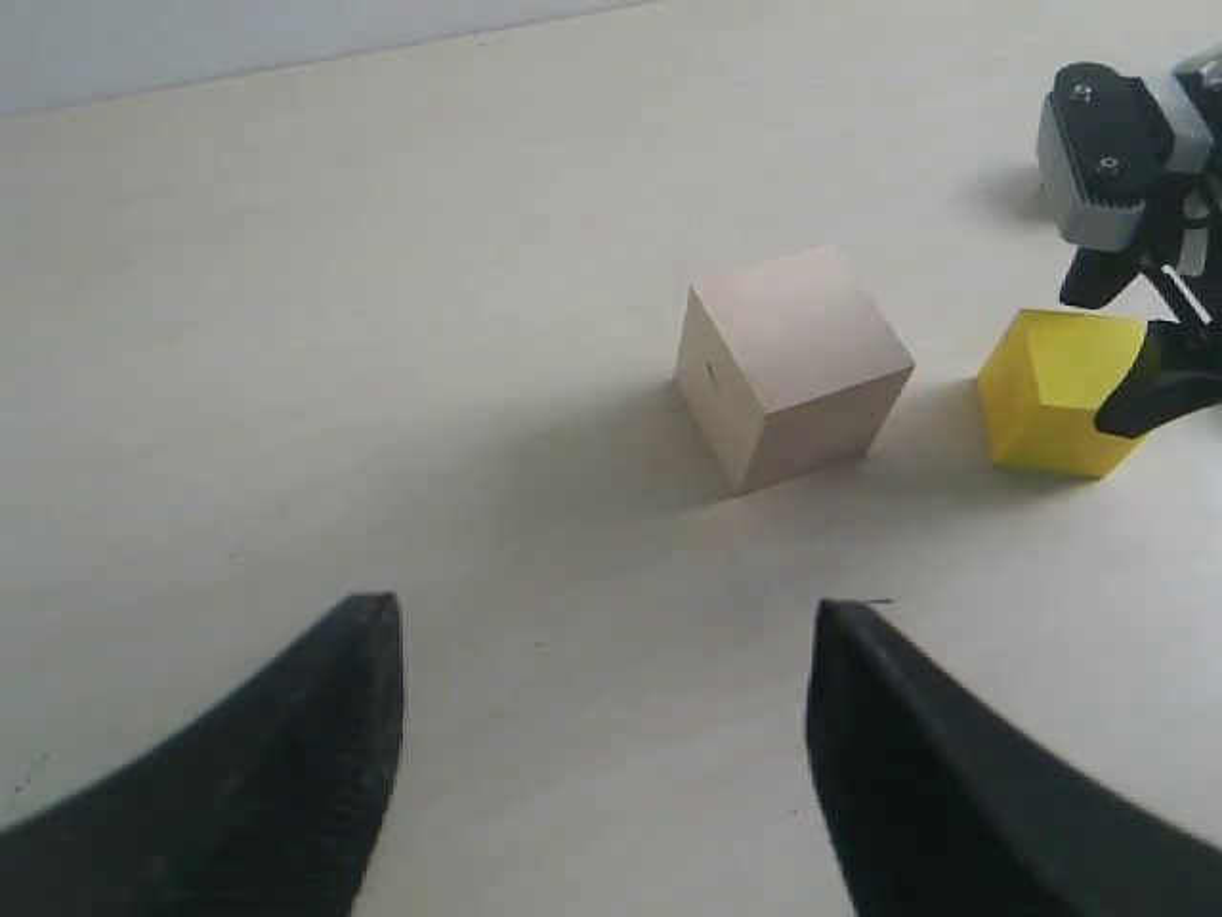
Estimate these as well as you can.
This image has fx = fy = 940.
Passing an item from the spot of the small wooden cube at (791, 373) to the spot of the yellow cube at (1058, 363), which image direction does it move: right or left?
Right

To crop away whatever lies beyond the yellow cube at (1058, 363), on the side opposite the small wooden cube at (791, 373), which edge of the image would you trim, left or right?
Right

